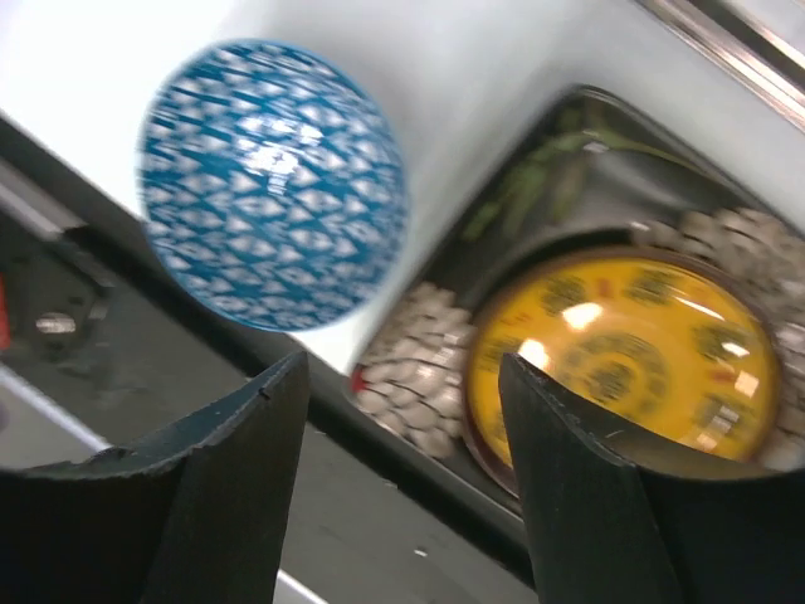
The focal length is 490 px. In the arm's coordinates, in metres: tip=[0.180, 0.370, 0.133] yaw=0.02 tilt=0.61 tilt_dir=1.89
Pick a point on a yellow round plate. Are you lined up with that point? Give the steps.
Yellow round plate: at (644, 332)
Spot straight below the gripper: (447, 279)
Gap right in the picture: about 0.096 m
Gap up in the picture: about -0.024 m
Picture right, in the arm's axes = (cos(yaw), sin(yaw)) = (cos(0.02), sin(0.02)) = (1.000, 0.020)
Picture up, in the arm's axes = (-sin(yaw), cos(yaw)) = (-0.020, 1.000)
Move = gap right * picture right + gap up * picture up = 0.096 * (1.000, 0.020) + (-0.024) * (-0.020, 1.000) = (0.096, -0.022) m
Target = tip + move = (0.180, 0.370) + (0.096, -0.022) = (0.276, 0.348) m
Length of the move = sqrt(0.096^2 + (-0.022)^2) = 0.098 m
Lined up (within 0.02 m)? 0.098 >= 0.02, so no
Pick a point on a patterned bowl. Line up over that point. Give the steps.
Patterned bowl: at (272, 181)
Spot straight below the gripper: (447, 279)
Gap right in the picture: about -0.085 m
Gap up in the picture: about 0.047 m
Picture right, in the arm's axes = (cos(yaw), sin(yaw)) = (cos(0.02), sin(0.02)) = (1.000, 0.020)
Picture up, in the arm's axes = (-sin(yaw), cos(yaw)) = (-0.020, 1.000)
Move = gap right * picture right + gap up * picture up = -0.085 * (1.000, 0.020) + 0.047 * (-0.020, 1.000) = (-0.086, 0.045) m
Target = tip + move = (0.180, 0.370) + (-0.086, 0.045) = (0.094, 0.415) m
Length of the move = sqrt((-0.086)^2 + 0.045^2) = 0.097 m
Lined up before moving (within 0.02 m)? 0.097 >= 0.02, so no
